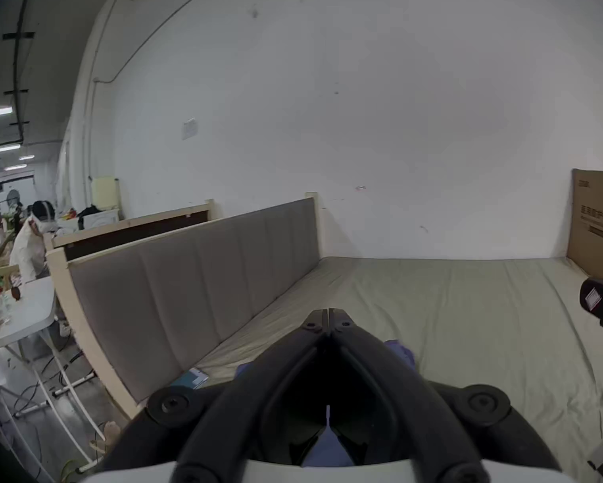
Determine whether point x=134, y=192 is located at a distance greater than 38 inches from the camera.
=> yes
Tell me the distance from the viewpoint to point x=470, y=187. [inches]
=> 34.5
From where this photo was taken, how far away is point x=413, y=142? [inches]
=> 37.3
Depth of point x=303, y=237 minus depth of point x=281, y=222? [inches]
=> 6.8
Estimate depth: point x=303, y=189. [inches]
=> 50.6
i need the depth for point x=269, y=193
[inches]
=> 55.1
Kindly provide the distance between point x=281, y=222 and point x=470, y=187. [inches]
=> 36.4
